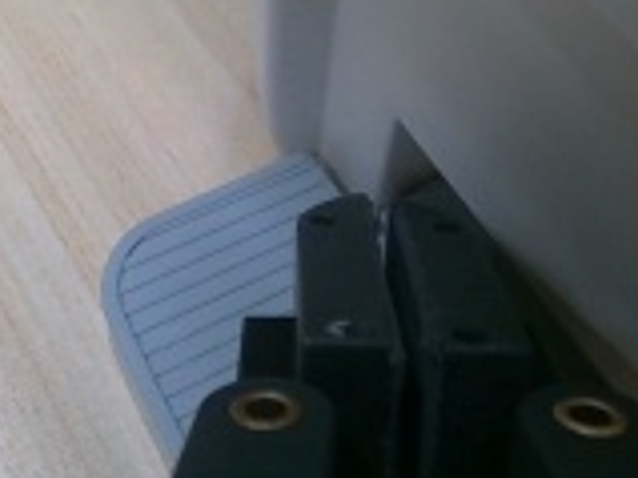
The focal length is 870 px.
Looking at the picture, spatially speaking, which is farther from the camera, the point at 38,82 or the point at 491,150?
the point at 38,82

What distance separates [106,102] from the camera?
0.466ft

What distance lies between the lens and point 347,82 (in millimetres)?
112

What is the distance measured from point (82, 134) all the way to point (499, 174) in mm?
79

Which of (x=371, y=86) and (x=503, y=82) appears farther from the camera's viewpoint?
(x=371, y=86)

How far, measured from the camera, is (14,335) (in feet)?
0.39

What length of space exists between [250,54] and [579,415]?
0.10 meters

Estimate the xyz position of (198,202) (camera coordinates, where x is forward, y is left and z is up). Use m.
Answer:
(0.107, 0.015, 0.005)

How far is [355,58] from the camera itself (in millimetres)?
108

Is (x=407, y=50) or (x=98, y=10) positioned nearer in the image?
(x=407, y=50)

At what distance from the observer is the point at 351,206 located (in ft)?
0.32

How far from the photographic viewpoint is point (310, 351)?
74 millimetres

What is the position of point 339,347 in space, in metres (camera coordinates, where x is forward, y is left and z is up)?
(0.074, -0.002, -0.009)

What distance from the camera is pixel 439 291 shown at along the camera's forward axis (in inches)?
3.18

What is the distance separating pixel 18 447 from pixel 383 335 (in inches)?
2.31

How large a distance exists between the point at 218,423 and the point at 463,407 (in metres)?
0.02

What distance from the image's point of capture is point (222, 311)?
0.322ft

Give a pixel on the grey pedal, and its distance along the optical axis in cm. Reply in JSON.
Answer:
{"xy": [214, 279], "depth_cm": 10.0}
